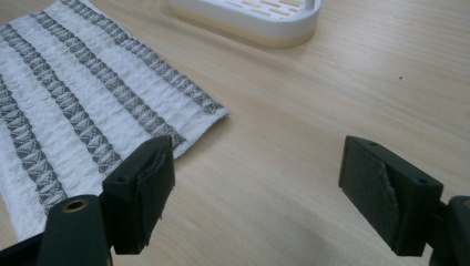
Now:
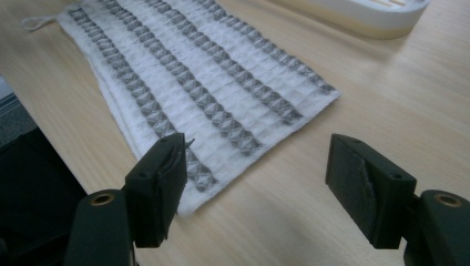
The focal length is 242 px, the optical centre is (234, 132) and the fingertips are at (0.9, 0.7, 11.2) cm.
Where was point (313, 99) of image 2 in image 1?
[197, 120]
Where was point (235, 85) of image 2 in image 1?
[124, 113]
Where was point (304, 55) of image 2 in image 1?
[203, 73]
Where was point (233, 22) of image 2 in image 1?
[132, 45]
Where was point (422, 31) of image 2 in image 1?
[322, 37]
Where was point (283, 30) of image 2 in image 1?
[187, 48]
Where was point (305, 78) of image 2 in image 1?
[189, 99]
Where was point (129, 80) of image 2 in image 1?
[13, 118]
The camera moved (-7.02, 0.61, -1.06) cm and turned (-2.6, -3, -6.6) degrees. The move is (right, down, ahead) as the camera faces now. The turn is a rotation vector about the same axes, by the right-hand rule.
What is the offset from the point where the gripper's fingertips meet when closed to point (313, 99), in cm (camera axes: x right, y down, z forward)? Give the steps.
Same point in image 1: (197, 120)
Lens distortion: small
With the camera's turn undone = (197, 120) rotated by (2.6, 3, 6.6) degrees = (212, 106)
Shift in x = 212 - 313 = -101 px
Pixels from centre = 212 - 234 = -22 px
Depth = (focal length * move right - pixels from centre * move ahead) / shift = (242 * (-7.02) - (-22) * (-1.06)) / (-101) = (-1698.84 - 23.32) / (-101) = -1722.16 / (-101) = 17.1 cm
Right of the camera = (x - centre x) * depth / focal length = (313 - 234) * 17.1 / 242 = 5.6 cm
Down from the camera = (y - centre y) * depth / focal length = (99 - 132) * 17.1 / 242 = -2.3 cm
From the fingertips = (right, down, depth) - fingertips = (5.6, -2.3, 17.1) - (0.9, 0.7, 11.2) = (4.7, -3.0, 5.9) cm
Between the fingers? no
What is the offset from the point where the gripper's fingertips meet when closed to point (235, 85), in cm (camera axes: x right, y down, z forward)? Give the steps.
Same point in image 1: (124, 113)
Lens distortion: small
With the camera's turn undone = (124, 113) rotated by (2.6, 3, 6.6) degrees = (142, 91)
Shift in x = 142 - 235 = -93 px
Pixels from centre = 142 - 234 = -92 px
Depth = (focal length * move right - pixels from centre * move ahead) / shift = (242 * (-7.02) - (-92) * (-1.06)) / (-93) = (-1698.84 - 97.52) / (-93) = -1796.36 / (-93) = 19.3 cm
Right of the camera = (x - centre x) * depth / focal length = (235 - 234) * 19.3 / 242 = 0.1 cm
Down from the camera = (y - centre y) * depth / focal length = (85 - 132) * 19.3 / 242 = -3.7 cm
From the fingertips = (right, down, depth) - fingertips = (0.1, -3.7, 19.3) - (0.9, 0.7, 11.2) = (-0.8, -4.4, 8.1) cm
Between the fingers? no
